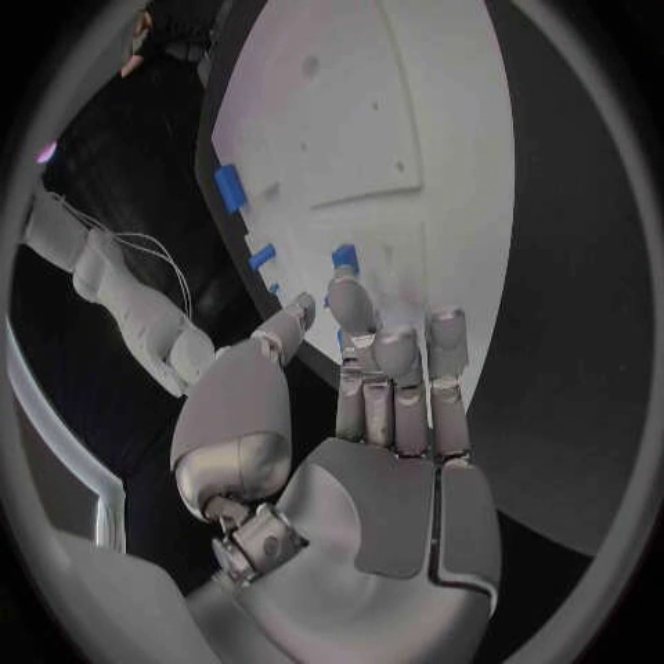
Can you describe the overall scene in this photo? A grey and silver robotic hand reaches toward a white board with several blue pieces on it. The view is rounded and dark at the edges, with dark surfaces around the board. A pale, jointed mechanical part with thin cables is visible on the left.
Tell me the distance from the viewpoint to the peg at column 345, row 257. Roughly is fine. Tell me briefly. The camera sees the peg at column 345, row 257 at a depth of 0.13 m.
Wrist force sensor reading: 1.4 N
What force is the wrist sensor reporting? 1.4 N
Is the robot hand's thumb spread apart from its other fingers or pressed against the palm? Spread apart
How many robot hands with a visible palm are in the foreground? One
